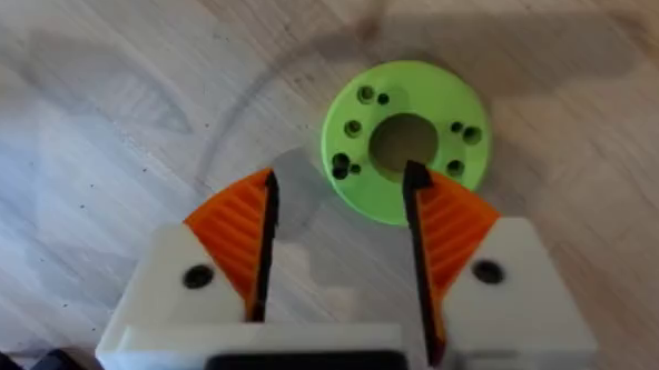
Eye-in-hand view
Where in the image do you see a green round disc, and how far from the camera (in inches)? column 405, row 136, 8.7 in
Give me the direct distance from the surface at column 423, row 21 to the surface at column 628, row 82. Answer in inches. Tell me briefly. Straight line: 4.4 in.
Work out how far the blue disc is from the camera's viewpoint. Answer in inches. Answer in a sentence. I can't tell, because I don't see any blue disc.
